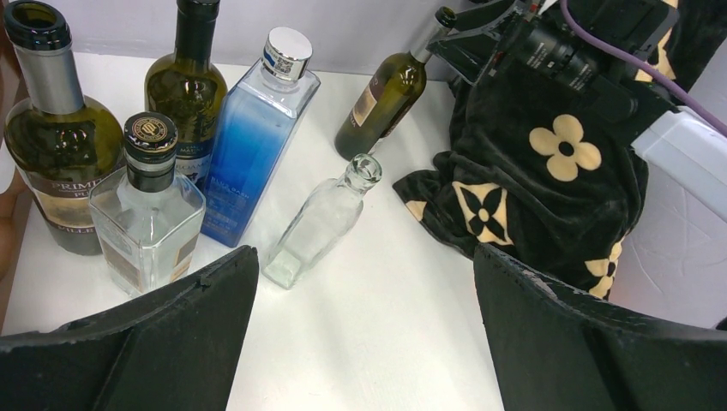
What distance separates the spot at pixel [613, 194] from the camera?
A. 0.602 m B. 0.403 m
A.
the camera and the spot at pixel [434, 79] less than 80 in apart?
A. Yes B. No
A.
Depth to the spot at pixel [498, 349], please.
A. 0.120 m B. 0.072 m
A.
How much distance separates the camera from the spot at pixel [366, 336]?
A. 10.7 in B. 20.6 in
B.
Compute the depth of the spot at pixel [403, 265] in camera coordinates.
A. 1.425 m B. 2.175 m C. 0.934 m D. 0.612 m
D.
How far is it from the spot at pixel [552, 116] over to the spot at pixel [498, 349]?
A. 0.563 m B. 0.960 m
A.
